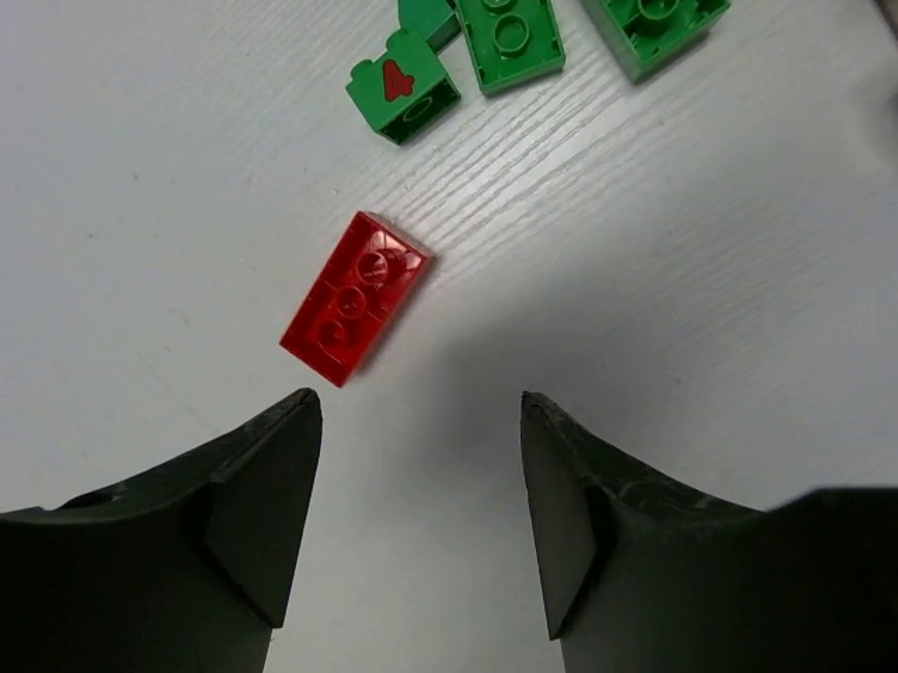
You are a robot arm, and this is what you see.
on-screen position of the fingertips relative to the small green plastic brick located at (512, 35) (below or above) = below
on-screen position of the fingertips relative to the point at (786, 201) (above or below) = below
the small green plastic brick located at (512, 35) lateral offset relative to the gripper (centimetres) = right 3.1
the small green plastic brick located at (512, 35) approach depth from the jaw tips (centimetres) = 13.1
